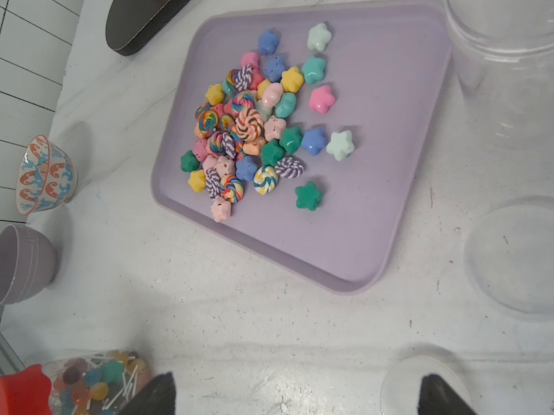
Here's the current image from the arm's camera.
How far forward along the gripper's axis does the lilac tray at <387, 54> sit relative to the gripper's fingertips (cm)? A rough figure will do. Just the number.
23

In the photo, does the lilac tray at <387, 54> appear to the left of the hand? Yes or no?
No

